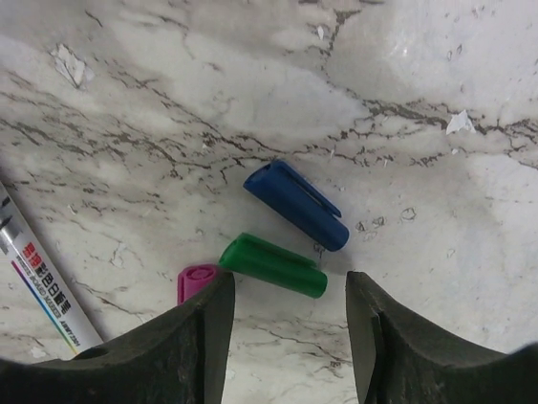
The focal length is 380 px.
In the direction the gripper is pointing, how far off is the blue cap seen at (277, 184) (m)? Number only.
Answer: 0.010
How far away from the fingertips is the magenta cap seen at (194, 278) (m)? Number only.
Answer: 0.037
For the next grasp on the white pen seen at (20, 244), shift left or shift right?
Answer: left
Sighting down the gripper, is the blue cap seen at (277, 184) within 0.02 m of that line? Return a boolean.
Answer: false
